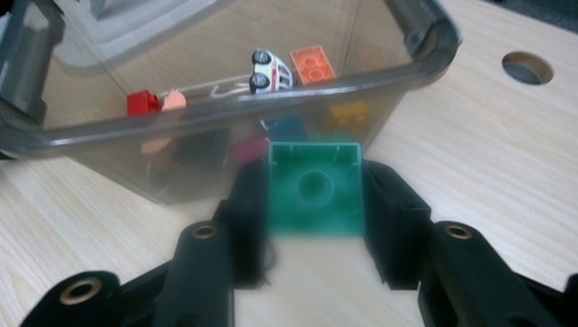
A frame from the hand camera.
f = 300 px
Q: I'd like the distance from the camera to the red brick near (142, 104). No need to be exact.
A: ~0.26 metres
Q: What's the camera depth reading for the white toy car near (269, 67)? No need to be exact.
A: ~0.26 metres
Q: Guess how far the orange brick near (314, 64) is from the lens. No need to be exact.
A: ~0.28 metres
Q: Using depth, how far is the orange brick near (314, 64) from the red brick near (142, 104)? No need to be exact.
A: ~0.16 metres
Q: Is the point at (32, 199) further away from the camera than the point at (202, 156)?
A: Yes
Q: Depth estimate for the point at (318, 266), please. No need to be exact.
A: ~0.22 metres
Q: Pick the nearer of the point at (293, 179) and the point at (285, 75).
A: The point at (293, 179)
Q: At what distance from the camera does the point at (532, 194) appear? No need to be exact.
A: ~0.24 metres
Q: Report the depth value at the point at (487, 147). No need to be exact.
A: ~0.27 metres
